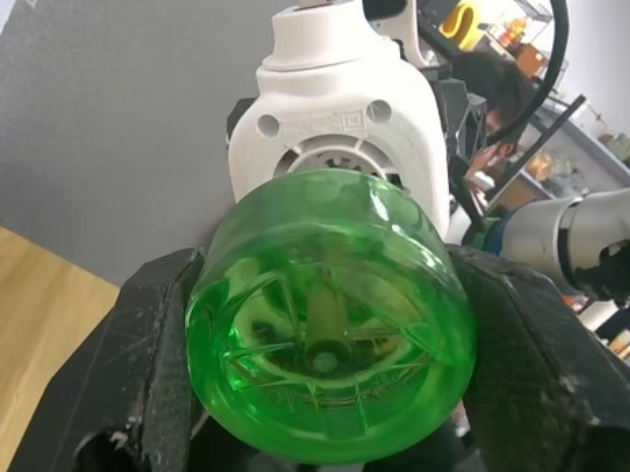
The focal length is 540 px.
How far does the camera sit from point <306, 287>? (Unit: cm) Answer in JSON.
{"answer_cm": 8.1}

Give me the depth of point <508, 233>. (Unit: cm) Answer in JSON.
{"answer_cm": 36.4}

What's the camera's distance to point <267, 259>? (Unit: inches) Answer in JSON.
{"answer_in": 3.1}

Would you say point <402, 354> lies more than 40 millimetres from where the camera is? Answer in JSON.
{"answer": true}

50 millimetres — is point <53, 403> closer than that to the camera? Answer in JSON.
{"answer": false}

